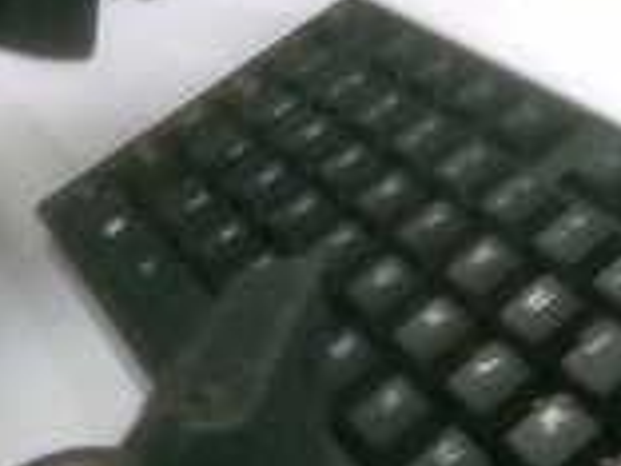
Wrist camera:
Please tell me the depth of the keys near [535, 304] as seen from the camera. (Unit: cm) Leave out the unit. 17.9
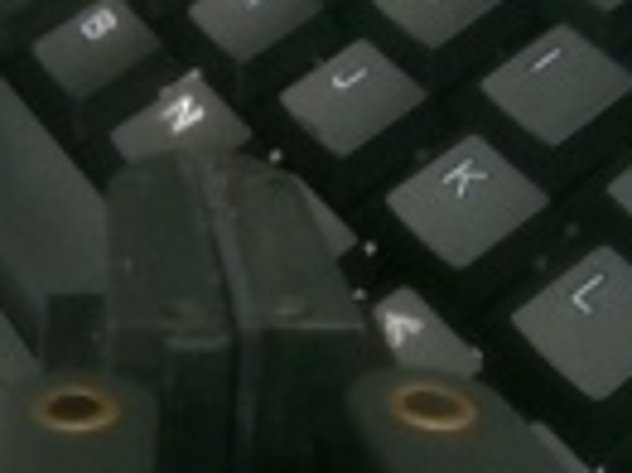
Please tell me the depth of the surface at [103, 21] as seen from the camera. (Unit: cm) Leave out the unit. 13.6
